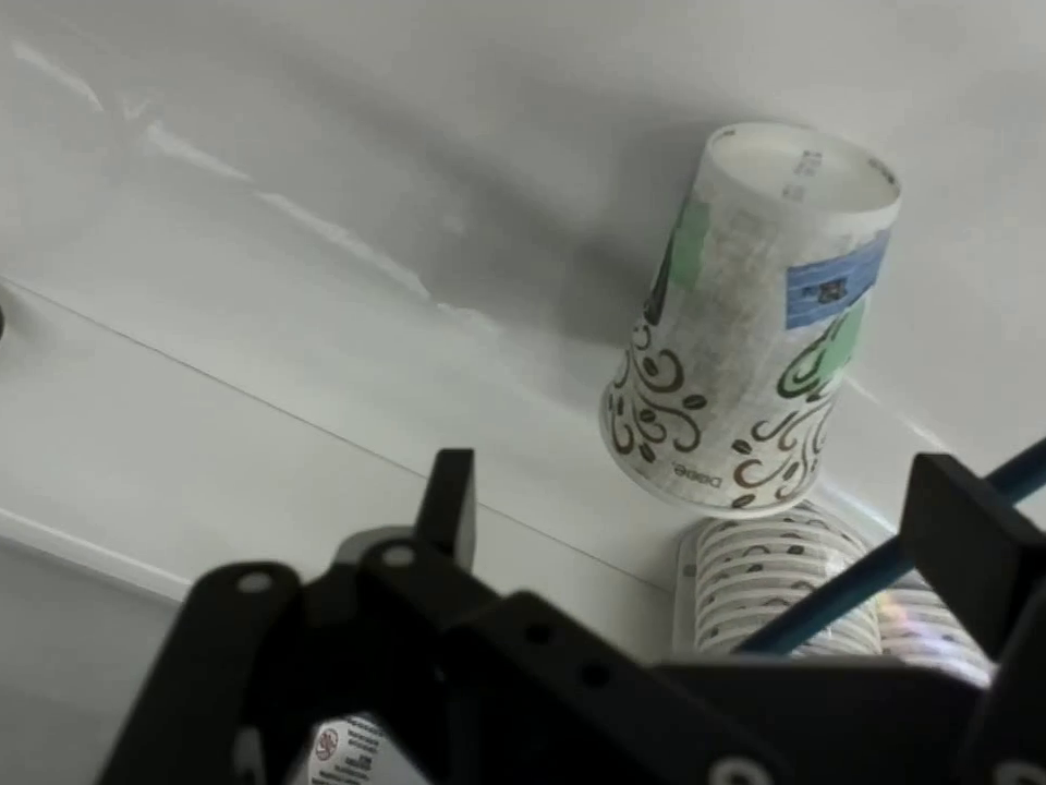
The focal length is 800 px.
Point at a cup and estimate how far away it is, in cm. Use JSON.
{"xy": [741, 345], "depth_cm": 24.3}
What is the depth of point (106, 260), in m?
0.35
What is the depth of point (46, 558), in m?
0.33
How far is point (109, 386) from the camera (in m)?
0.38
